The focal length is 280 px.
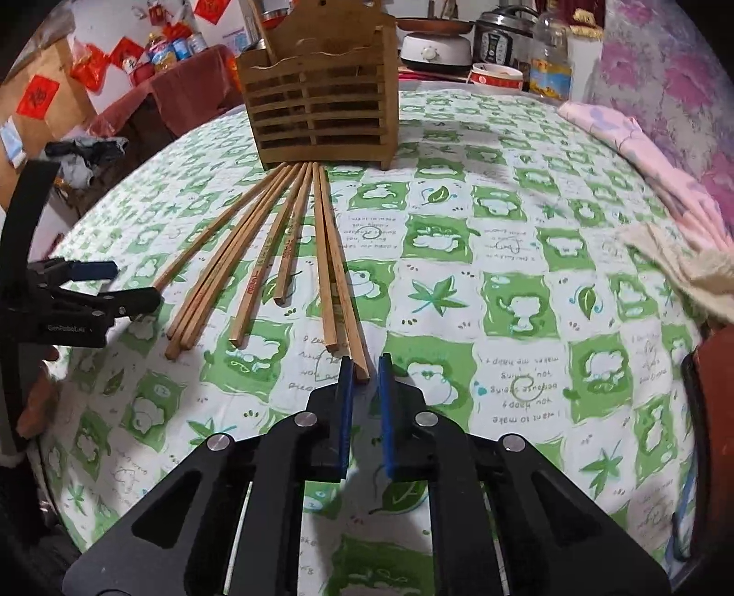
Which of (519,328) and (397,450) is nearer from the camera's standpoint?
(397,450)

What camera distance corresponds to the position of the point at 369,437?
4.20 inches

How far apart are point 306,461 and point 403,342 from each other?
0.080 metres

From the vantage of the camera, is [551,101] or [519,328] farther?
[551,101]

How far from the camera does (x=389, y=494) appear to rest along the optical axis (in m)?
0.090

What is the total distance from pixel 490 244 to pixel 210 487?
18.4 cm

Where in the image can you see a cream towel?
(678,266)

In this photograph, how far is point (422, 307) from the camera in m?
0.144

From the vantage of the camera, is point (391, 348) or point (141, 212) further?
point (141, 212)

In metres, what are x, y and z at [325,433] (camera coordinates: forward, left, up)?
(0.073, 0.012, -0.040)

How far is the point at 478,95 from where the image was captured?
43.4 cm

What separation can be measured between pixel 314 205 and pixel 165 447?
0.193 m

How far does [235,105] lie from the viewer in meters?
1.634

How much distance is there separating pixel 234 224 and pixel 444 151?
0.215 m

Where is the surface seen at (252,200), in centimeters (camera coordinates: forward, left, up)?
(23.5, 10.6, 8.6)

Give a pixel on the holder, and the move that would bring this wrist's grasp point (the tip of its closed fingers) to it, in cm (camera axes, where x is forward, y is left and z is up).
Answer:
(320, 106), offset (8.4, 4.3, 20.7)

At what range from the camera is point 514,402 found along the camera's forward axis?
0.351 ft

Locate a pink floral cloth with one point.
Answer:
(642, 151)

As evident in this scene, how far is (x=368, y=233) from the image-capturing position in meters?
0.185

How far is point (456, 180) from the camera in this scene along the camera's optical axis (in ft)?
0.715
